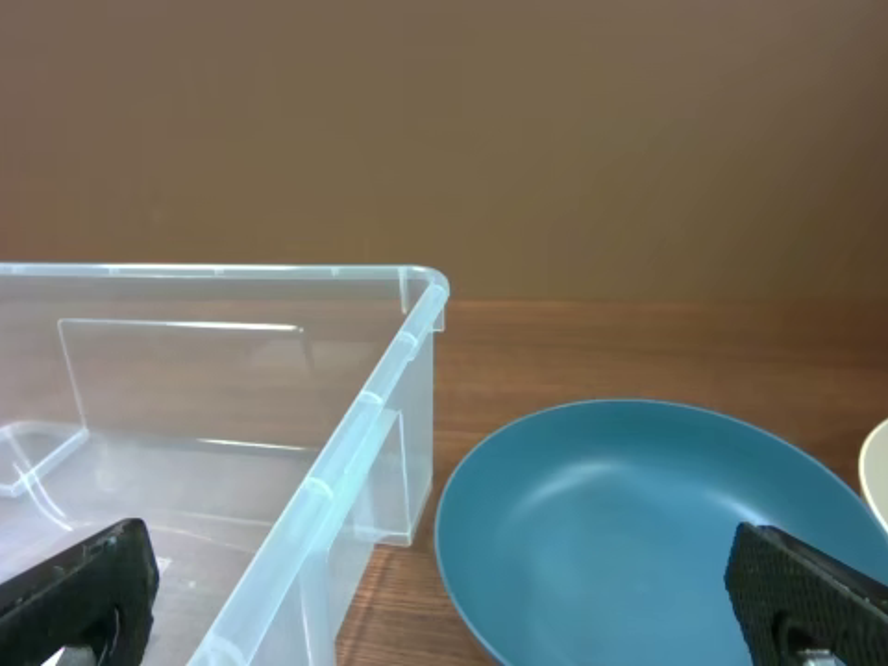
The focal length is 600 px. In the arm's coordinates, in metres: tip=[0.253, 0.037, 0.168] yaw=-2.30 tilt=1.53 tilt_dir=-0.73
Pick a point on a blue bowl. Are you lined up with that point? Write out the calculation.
Blue bowl: pixel (600, 498)
Where the gripper would land if it went straight down: below the picture
Offset right in the picture: about 0.072 m
Offset up in the picture: about 0.206 m
Picture right, in the arm's axes = (cos(yaw), sin(yaw)) = (cos(-2.30), sin(-2.30)) = (-0.666, -0.746)
Picture up, in the arm's axes = (-sin(yaw), cos(yaw)) = (0.746, -0.666)
Move = offset right * picture right + offset up * picture up = 0.072 * (-0.666, -0.746) + 0.206 * (0.746, -0.666) = (0.106, -0.191) m
New position = tip + move = (0.253, 0.037) + (0.106, -0.191) = (0.359, -0.154) m
Length of the move = sqrt(0.106^2 + (-0.191)^2) = 0.218 m
Lined up (within 0.02 m)? 0.218 >= 0.02, so no
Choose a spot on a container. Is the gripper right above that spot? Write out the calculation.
Container: pixel (197, 398)
Where the gripper would land if it went straight down: below the picture
Offset right in the picture: about -0.193 m
Offset up in the picture: about 0.282 m
Picture right, in the arm's axes = (cos(yaw), sin(yaw)) = (cos(-2.30), sin(-2.30)) = (-0.666, -0.746)
Picture up, in the arm's axes = (-sin(yaw), cos(yaw)) = (0.746, -0.666)
Move = offset right * picture right + offset up * picture up = -0.193 * (-0.666, -0.746) + 0.282 * (0.746, -0.666) = (0.339, -0.044) m
New position = tip + move = (0.253, 0.037) + (0.339, -0.044) = (0.592, -0.007) m
Length of the move = sqrt(0.339^2 + (-0.044)^2) = 0.342 m
Lined up (within 0.02 m)? 0.342 >= 0.02, so no
